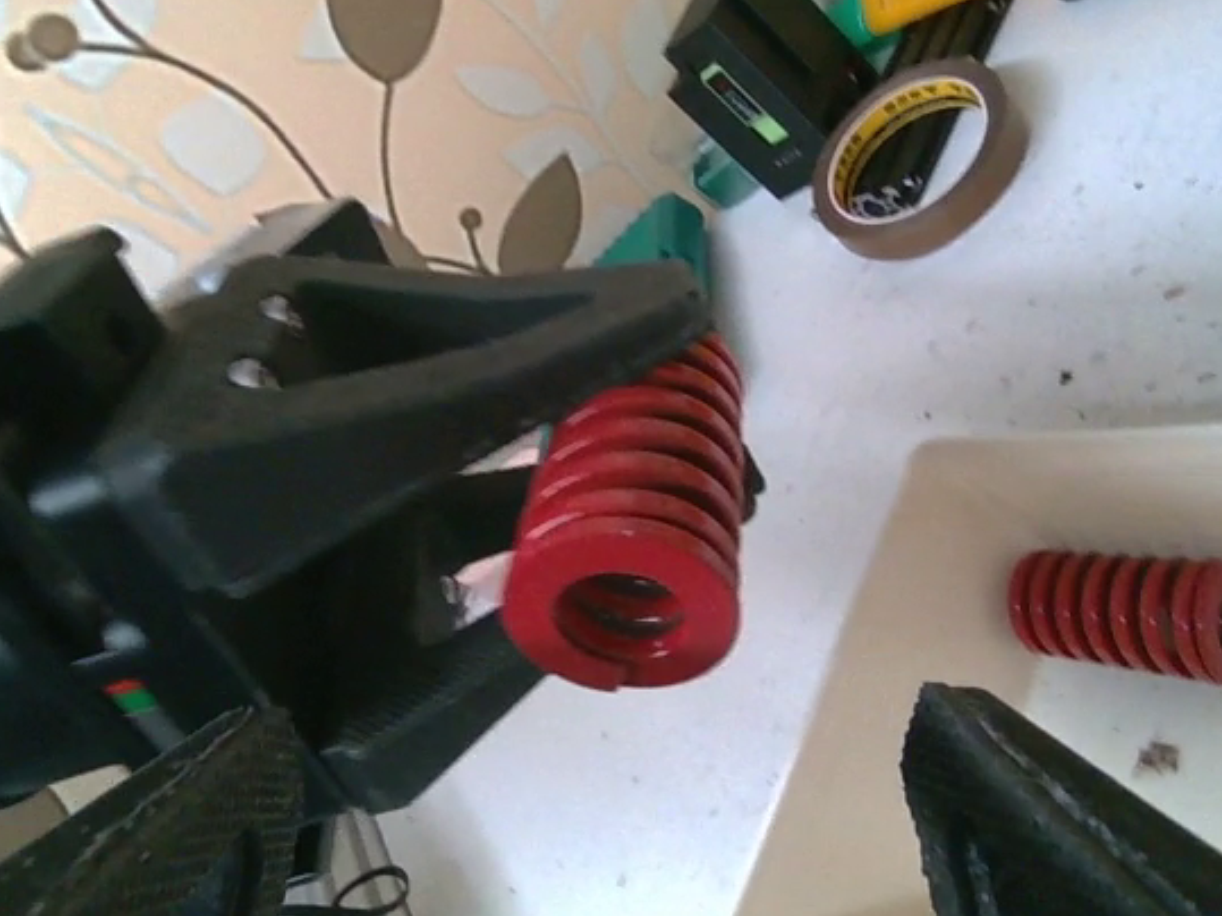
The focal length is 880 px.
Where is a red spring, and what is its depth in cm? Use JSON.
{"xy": [626, 543], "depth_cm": 10.8}
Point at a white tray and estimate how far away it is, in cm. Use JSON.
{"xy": [835, 903], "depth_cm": 22.1}
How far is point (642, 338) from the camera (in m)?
0.133
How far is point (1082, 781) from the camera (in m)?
0.069
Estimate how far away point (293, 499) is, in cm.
11.8
